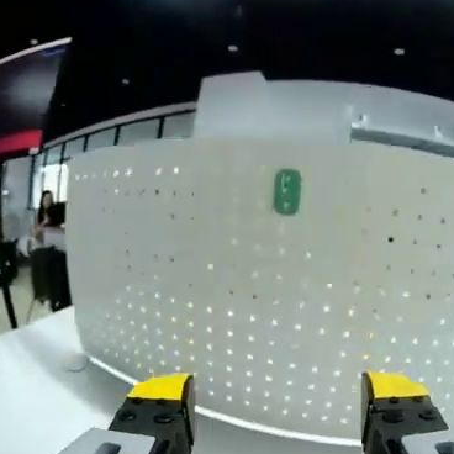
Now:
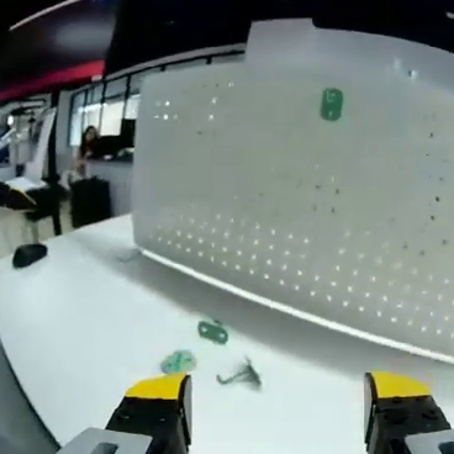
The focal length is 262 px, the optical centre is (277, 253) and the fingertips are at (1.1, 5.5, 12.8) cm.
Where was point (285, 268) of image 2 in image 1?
[250, 374]
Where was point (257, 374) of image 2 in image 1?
out of view
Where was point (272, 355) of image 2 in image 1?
out of view
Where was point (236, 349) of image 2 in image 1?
out of view
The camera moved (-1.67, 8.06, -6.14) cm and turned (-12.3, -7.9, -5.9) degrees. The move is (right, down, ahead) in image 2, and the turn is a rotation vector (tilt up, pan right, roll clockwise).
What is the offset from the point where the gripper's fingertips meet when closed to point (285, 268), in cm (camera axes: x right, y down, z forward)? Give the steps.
Match in image 1: (250, 374)
Lens distortion: too large to triangulate
Estimated depth ≈ 39.1 cm
Right of the camera = (x - centre x) · depth / focal length = (285 - 277) · 39.1 / 262 = 1.2 cm
Down from the camera = (y - centre y) · depth / focal length = (268 - 253) · 39.1 / 262 = 2.2 cm
Offset = (right, down, depth) - fingertips = (1.2, 2.2, 39.1) - (1.1, 5.5, 12.8) = (0.1, -3.3, 26.3) cm
Is that point where the fingertips would close? no
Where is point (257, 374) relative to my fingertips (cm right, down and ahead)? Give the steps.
Match in image 1: out of view, so can't triangulate
Estimated depth ≈ 27.7 cm
Right of the camera ≈ -2.3 cm
Down from the camera ≈ 13.9 cm
Offset = (right, down, depth) - fingertips = (-2.3, 13.9, 27.7) - (1.1, 5.5, 12.8) = (-3.4, 8.4, 14.9) cm
Is that point where the fingertips would close? no
